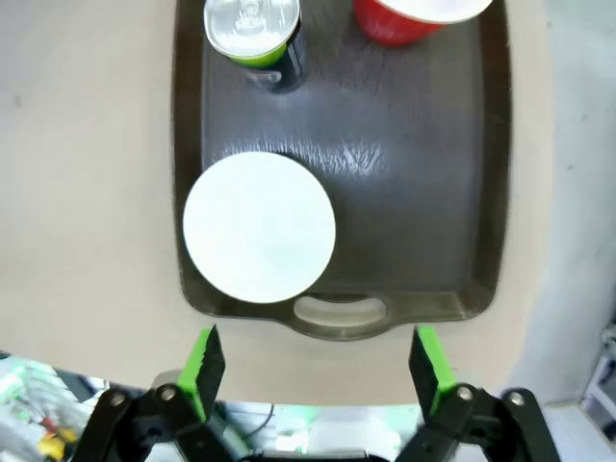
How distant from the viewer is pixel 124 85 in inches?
10.92

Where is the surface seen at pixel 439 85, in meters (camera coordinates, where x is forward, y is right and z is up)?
(0.267, 0.109, 0.132)

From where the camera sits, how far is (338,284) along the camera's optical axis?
31.8 cm

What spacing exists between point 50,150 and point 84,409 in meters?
0.577

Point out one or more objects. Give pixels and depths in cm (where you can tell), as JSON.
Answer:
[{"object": "bowl", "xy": [258, 228]}, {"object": "tray", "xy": [423, 250], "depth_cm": 30.7}, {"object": "cup", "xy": [419, 17], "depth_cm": 15.8}]

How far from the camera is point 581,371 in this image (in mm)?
1049

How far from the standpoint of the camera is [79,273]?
0.329m

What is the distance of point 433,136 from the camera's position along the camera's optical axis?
279 mm

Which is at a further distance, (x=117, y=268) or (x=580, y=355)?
(x=580, y=355)

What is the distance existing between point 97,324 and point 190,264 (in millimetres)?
167

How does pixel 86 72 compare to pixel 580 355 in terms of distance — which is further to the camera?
pixel 580 355

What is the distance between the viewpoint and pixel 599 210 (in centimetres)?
89.6

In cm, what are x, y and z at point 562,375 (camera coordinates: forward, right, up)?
(105.8, 99.1, -54.4)

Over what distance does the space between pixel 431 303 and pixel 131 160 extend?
1.032 ft

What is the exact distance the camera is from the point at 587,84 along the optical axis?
2.586ft

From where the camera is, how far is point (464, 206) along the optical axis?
0.294 m

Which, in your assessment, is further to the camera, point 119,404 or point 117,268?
point 117,268

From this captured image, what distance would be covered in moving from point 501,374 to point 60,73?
59.8 centimetres
